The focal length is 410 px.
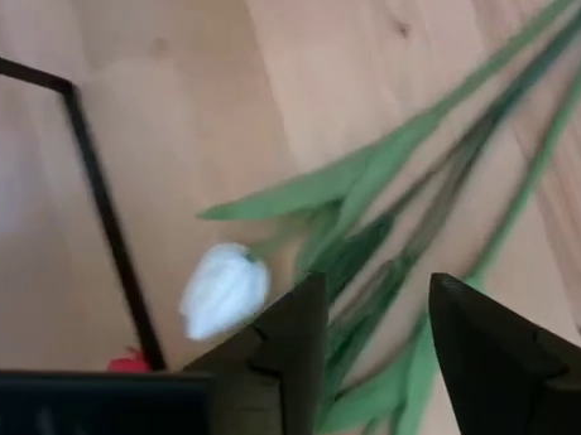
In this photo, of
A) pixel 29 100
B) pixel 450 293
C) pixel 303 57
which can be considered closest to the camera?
pixel 450 293

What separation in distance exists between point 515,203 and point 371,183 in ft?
0.196

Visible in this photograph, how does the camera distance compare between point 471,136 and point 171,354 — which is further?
point 171,354

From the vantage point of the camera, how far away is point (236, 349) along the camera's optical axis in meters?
0.065

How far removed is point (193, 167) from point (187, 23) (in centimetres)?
7.2

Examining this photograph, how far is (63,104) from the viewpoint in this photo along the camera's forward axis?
237mm

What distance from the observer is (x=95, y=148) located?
23.1 cm

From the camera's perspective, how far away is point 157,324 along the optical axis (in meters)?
0.221

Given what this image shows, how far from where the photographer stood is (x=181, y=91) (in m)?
0.213

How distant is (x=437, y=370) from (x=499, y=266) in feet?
0.171

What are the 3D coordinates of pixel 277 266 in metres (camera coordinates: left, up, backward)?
(0.006, -0.023, -0.192)

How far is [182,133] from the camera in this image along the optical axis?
8.39 inches

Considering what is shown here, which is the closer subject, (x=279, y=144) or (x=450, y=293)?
(x=450, y=293)

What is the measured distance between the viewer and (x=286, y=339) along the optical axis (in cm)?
6.8

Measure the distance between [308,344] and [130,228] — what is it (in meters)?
0.172

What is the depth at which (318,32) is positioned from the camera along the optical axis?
0.619 ft

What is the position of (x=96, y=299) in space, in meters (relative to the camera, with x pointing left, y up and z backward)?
(0.106, -0.045, -0.233)
